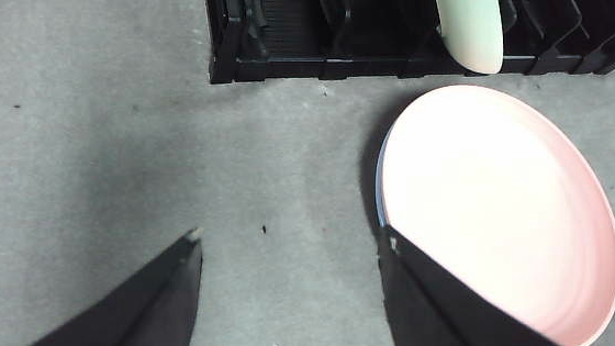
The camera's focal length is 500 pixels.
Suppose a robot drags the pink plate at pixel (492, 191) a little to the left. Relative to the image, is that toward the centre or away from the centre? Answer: Toward the centre.
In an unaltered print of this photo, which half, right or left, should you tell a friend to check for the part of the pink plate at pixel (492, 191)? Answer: Right.
